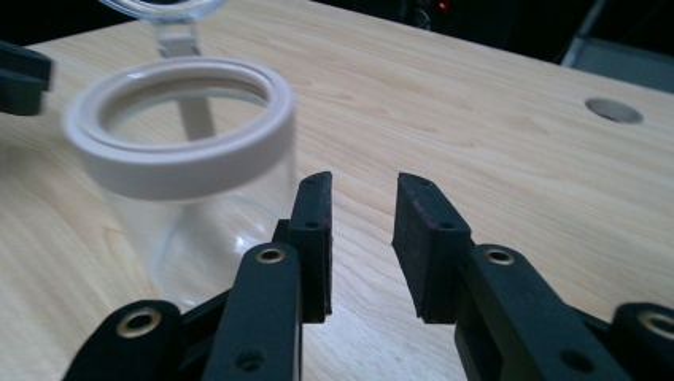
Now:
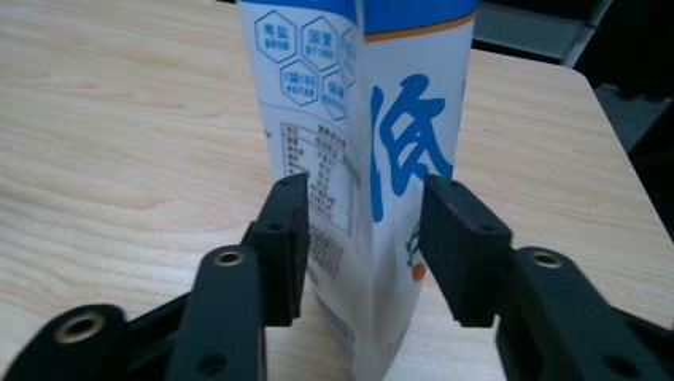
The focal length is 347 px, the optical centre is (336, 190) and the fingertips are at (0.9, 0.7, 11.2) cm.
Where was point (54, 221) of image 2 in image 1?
[346, 221]
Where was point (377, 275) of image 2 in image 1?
out of view
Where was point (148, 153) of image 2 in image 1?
[413, 170]
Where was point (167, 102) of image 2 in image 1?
[419, 124]
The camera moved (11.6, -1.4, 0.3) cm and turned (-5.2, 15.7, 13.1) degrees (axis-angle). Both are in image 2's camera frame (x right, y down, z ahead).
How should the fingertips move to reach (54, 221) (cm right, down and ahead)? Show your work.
In image 1: (346, 221)
Lens distortion: small
Without the rotation = (346, 221) rotated by (5.2, -15.7, -13.1) degrees = (254, 198)
Shift in x = 254 - 54 = 200 px
Pixels from centre = 254 - 336 = -82 px
Depth = (focal length * move right - pixels from centre * move ahead) / shift = (347 * 11.6 - (-82) * 0.3) / 200 = (4025.2 - (-24.6)) / 200 = 4049.8 / 200 = 20.2 cm
Right of the camera ~ -16.6 cm
Down from the camera ~ 1.8 cm
Offset = (right, down, depth) - fingertips = (-16.6, 1.8, 20.2) - (0.9, 0.7, 11.2) = (-17.5, 1.1, 9.0) cm
Would the fingertips close on that exact spot? no
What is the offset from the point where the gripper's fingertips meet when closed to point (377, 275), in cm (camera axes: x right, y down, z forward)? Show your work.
In image 1: out of view, so can't triangulate
Estimated depth ~ 10.5 cm
Right of the camera = (x - centre x) * depth / focal length = (377 - 336) * 10.5 / 347 = 1.2 cm
Down from the camera = (y - centre y) * depth / focal length = (275 - 190) * 10.5 / 347 = 2.6 cm
Offset = (right, down, depth) - fingertips = (1.2, 2.6, 10.5) - (0.9, 0.7, 11.2) = (0.3, 1.9, -0.7) cm
Would the fingertips close on that exact spot? maybe
